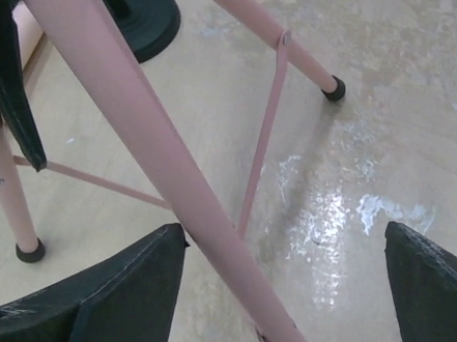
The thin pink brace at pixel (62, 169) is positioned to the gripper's left.
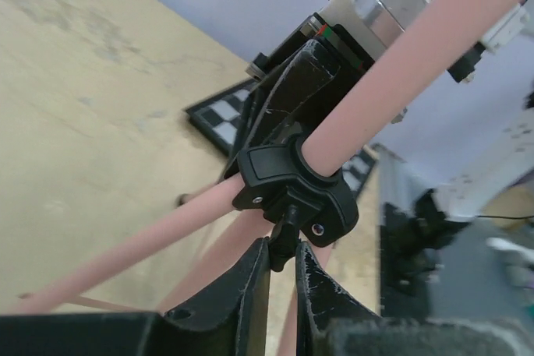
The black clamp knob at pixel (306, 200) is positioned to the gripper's right.
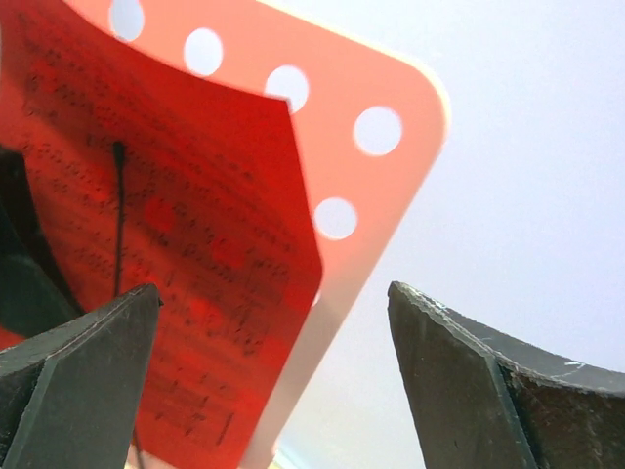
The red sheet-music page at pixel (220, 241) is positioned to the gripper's left.
